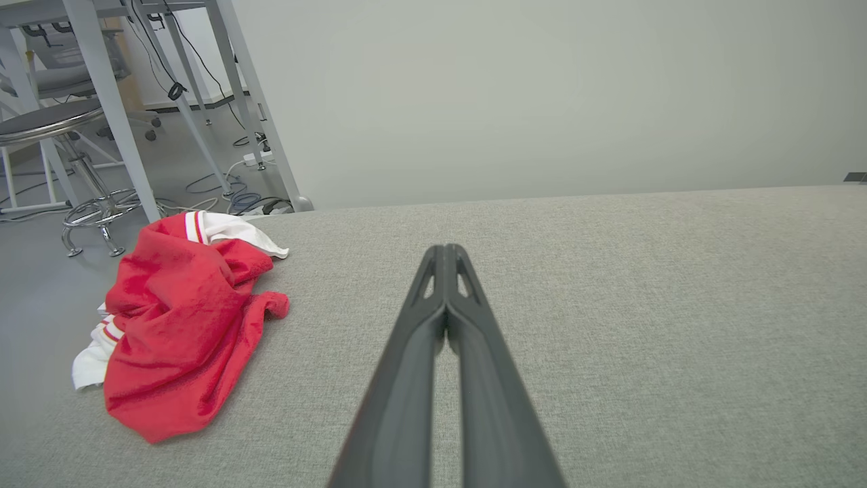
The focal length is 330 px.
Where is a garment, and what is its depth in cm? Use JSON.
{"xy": [176, 336], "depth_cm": 24.2}
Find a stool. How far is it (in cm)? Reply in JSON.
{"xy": [95, 211], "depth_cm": 114.5}
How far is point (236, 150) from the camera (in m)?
1.805
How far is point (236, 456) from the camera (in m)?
0.217
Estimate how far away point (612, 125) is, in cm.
58.9
